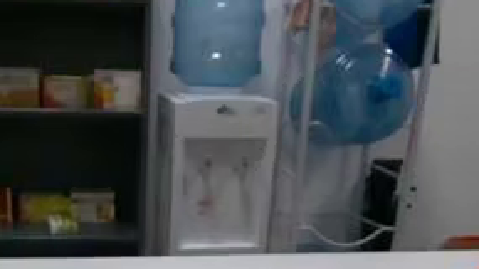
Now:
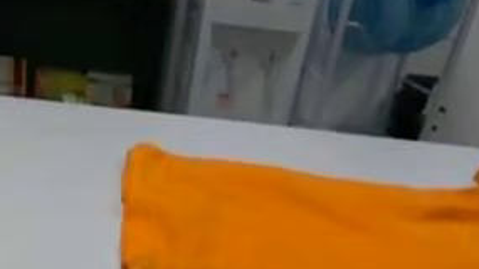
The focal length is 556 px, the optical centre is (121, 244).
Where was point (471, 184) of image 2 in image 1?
out of view
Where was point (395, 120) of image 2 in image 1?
[370, 201]
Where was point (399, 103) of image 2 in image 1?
[370, 186]
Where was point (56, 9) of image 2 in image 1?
[34, 139]
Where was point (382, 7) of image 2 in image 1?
[338, 107]
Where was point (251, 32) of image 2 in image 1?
[221, 143]
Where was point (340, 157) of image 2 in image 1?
out of view
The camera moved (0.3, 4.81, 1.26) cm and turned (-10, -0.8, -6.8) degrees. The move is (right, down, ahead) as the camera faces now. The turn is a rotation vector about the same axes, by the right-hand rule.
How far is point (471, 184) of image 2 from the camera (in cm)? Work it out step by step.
In image 1: out of view, so can't triangulate
Estimated depth: about 50.7 cm
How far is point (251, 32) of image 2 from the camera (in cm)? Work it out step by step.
In image 1: (221, 143)
Lens distortion: small
Corrected for the turn = (221, 143) rotated by (10, 0.8, 6.8) degrees = (252, 52)
Shift in y = 52 - 32 = 20 px
Pixels from centre = 52 - 244 = -192 px
Depth = (focal length * move down - pixels from centre * move ahead) / shift = (556 * 4.81 - (-192) * 1.26) / 20 = (2674.36 - (-241.92)) / 20 = 2916.28 / 20 = 145.8 cm
